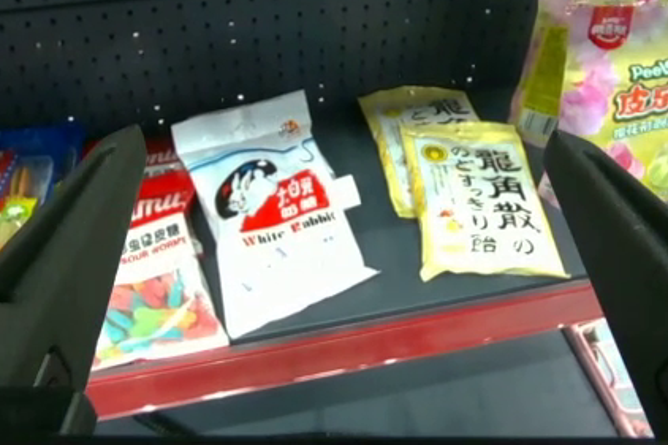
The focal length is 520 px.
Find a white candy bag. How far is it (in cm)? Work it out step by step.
Pixel: (273, 197)
Edge pixels: (211, 228), (353, 188)
Span in the image = sqrt((353 - 211)^2 + (228 - 188)^2) = 148 px
True span: about 14.4 cm
Distance from the camera = focal length * true span / span in the image = 520 * 14.4 / 148 = 50.6 cm
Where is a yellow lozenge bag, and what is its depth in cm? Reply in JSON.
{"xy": [485, 225], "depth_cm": 48.9}
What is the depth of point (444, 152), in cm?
55.0
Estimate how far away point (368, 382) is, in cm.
81.5
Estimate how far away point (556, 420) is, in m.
0.77
